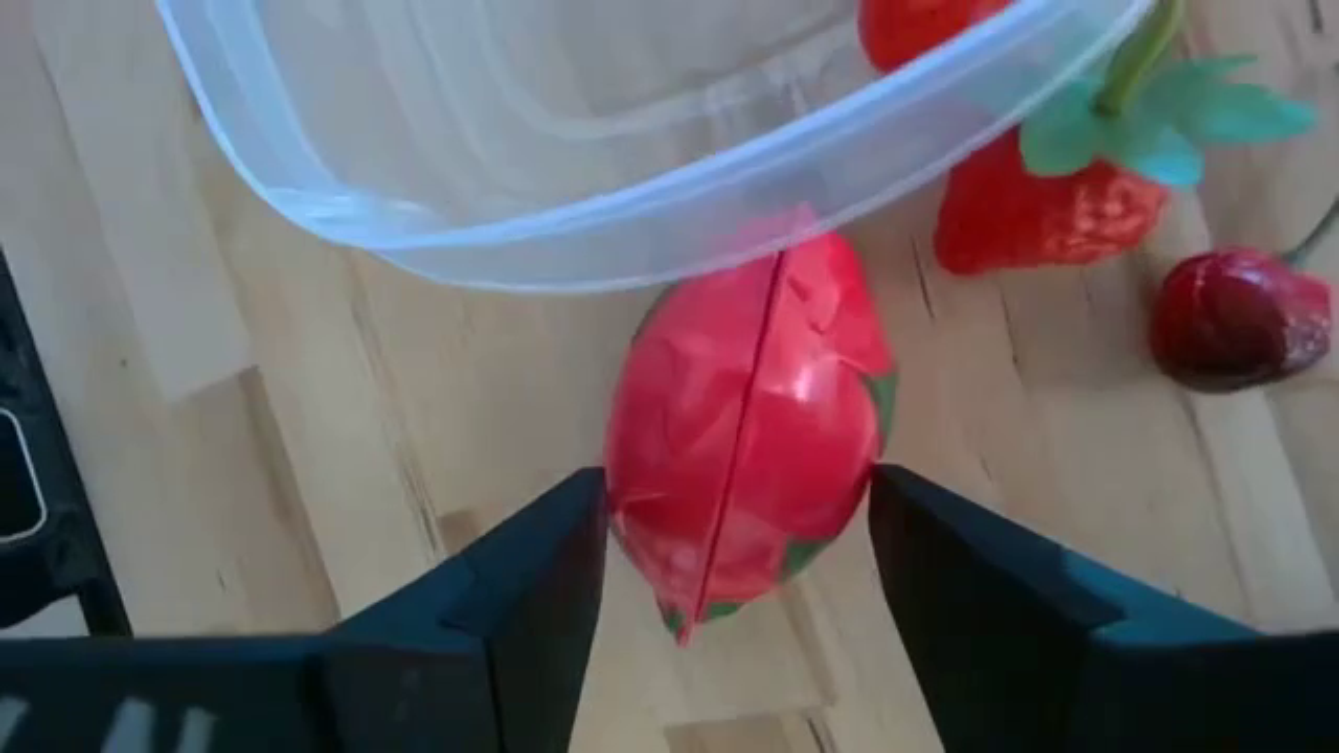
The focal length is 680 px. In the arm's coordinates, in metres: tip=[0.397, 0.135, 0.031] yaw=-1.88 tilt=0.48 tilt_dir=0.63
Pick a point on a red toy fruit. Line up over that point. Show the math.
Red toy fruit: pixel (745, 427)
Spot straight below the gripper: (740, 497)
Offset right in the image ≈ 0.005 m
Offset up in the image ≈ 0.013 m
Image right, in the arm's axes = (cos(yaw), sin(yaw)) = (cos(-1.88), sin(-1.88)) = (-0.304, -0.953)
Image up, in the arm's axes = (-sin(yaw), cos(yaw)) = (0.953, -0.304)
Move = offset right × image right + offset up × image up = 0.005 × (-0.304, -0.953) + 0.013 × (0.953, -0.304) = (0.011, -0.009) m
New position = tip + move = (0.397, 0.135) + (0.011, -0.009) = (0.408, 0.126) m
Distance to move = √(0.011² + (-0.009)²) = 0.014 m
Already lined up (within 0.02 m)? 0.014 < 0.02, so yes
